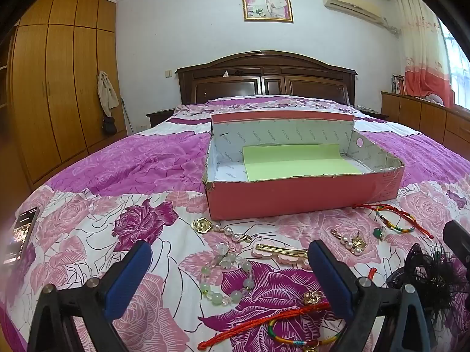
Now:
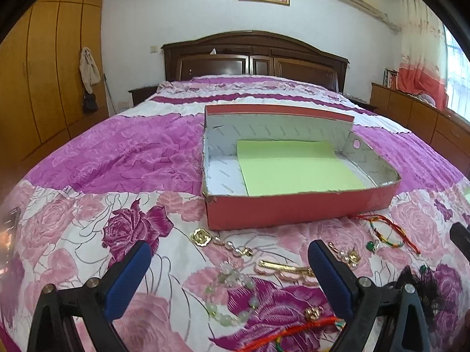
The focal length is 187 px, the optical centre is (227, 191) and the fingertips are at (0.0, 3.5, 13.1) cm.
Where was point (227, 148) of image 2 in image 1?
[234, 155]
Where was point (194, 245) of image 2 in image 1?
[195, 232]
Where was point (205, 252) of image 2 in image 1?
[205, 238]
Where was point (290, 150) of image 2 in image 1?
[295, 154]
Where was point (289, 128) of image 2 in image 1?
[292, 132]
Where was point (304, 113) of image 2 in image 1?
[304, 116]
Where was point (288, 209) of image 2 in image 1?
[286, 198]
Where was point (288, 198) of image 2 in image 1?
[283, 184]
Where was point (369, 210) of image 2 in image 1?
[374, 200]
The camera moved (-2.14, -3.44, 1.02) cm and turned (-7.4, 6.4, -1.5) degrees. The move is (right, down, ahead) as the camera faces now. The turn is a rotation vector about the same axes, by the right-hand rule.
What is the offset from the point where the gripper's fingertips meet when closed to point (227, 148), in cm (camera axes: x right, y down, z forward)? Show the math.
In image 1: (234, 155)
Lens distortion: small
Corrected for the turn = (234, 155) rotated by (7.4, -6.4, 1.5) degrees = (214, 129)
Parallax in y = 129 − 148 = -19 px
Pixels from centre = 129 − 191 = -62 px
Depth = (focal length × move down − pixels from centre × move ahead) ÷ parallax = (187 × (-3.44) − (-62) × 1.02) ÷ (-19) = (-643.28 − (-63.24)) ÷ (-19) = -580.04 ÷ (-19) = 30.5 cm
Right of the camera = (x − centre x) × depth ÷ focal length = (227 − 227) × 30.5 ÷ 187 = 0.0 cm
Down from the camera = (y − centre y) × depth ÷ focal length = (148 − 191) × 30.5 ÷ 187 = -7.0 cm
Offset = (right, down, depth) − fingertips = (0.0, -7.0, 30.5) − (0.0, 3.5, 13.1) = (0.0, -10.5, 17.4) cm
Would the fingertips close on that exact spot? no
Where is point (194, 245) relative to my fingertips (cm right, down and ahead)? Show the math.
In image 1: (195, 232)
Lens distortion: small
Corrected for the turn = (195, 232) rotated by (7.4, -6.4, 1.5) degrees = (173, 207)
Parallax in y = 207 − 245 = -38 px
Pixels from centre = 207 − 191 = 16 px
Depth = (focal length × move down − pixels from centre × move ahead) ÷ parallax = (187 × (-3.44) − 16 × 1.02) ÷ (-38) = (-643.28 − 16.32) ÷ (-38) = -659.6 ÷ (-38) = 17.4 cm
Right of the camera ≈ -3.2 cm
Down from the camera ≈ 5.3 cm
Offset = (right, down, depth) − fingertips = (-3.2, 5.3, 17.4) − (0.0, 3.5, 13.1) = (-3.2, 1.8, 4.3) cm
Would the fingertips close on that exact spot? no
